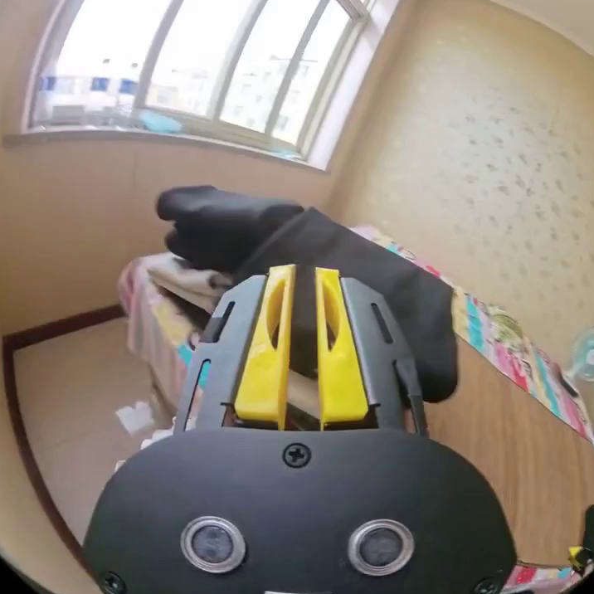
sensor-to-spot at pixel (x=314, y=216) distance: 14.7 inches.
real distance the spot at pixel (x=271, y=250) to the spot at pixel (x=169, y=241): 7.2 inches.
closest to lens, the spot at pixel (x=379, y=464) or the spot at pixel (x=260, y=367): The spot at pixel (x=379, y=464).
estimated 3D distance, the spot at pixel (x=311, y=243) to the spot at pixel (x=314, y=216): 2.4 inches.
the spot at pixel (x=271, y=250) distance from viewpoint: 13.0 inches.
